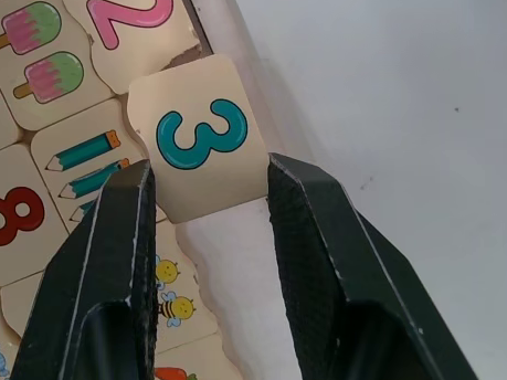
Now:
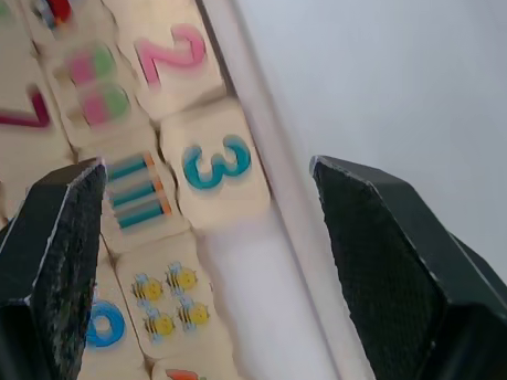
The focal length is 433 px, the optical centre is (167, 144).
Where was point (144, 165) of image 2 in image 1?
[108, 146]
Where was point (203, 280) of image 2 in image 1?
[186, 271]
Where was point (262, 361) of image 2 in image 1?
[255, 351]
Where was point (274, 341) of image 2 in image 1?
[267, 329]
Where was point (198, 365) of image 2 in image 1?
[185, 360]
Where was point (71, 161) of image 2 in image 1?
[22, 147]
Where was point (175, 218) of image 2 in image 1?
hidden
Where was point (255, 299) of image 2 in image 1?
[245, 287]
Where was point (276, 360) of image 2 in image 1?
[270, 348]
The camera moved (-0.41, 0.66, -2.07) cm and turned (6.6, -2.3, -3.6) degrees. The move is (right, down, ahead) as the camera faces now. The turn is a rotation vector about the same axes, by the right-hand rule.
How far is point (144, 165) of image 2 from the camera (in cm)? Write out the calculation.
Match in image 1: (108, 146)
Lens distortion: small
Without the rotation = (108, 146) rotated by (-6.6, 2.3, 3.6) degrees = (124, 193)
Disparity in y = 193 − 165 = 28 px
Pixels from centre = 193 − 144 = 49 px
Depth = (focal length × move down − pixels from centre × move ahead) ÷ disparity = (433 × 0.66 − 49 × (-2.07)) ÷ 28 = (285.78 − (-101.43)) ÷ 28 = 387.21 ÷ 28 = 13.8 cm
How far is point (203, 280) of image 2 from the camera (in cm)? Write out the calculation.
Match in image 1: (186, 271)
Lens distortion: small
Without the rotation = (186, 271) rotated by (-6.6, 2.3, 3.6) degrees = (195, 329)
Disparity in y = 329 − 280 = 49 px
Pixels from centre = 329 − 144 = 185 px
Depth = (focal length × move down − pixels from centre × move ahead) ÷ disparity = (433 × 0.66 − 185 × (-2.07)) ÷ 49 = (285.78 − (-382.95)) ÷ 49 = 668.73 ÷ 49 = 13.6 cm
